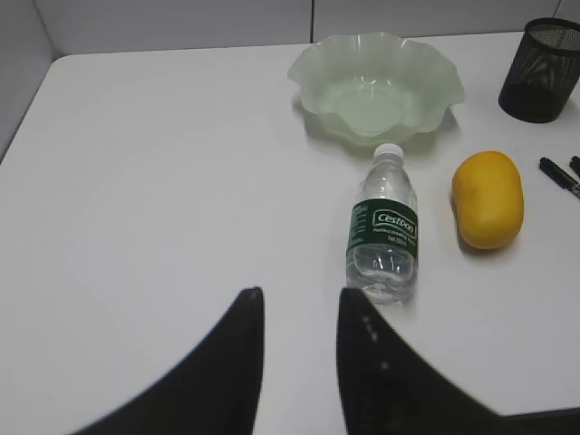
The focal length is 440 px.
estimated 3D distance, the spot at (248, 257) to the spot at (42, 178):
10.5 inches
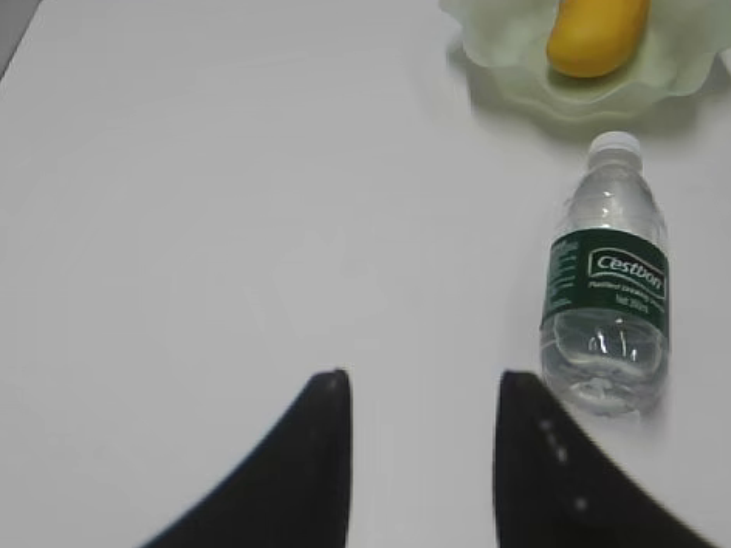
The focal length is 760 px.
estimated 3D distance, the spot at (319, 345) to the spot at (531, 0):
14.0 inches
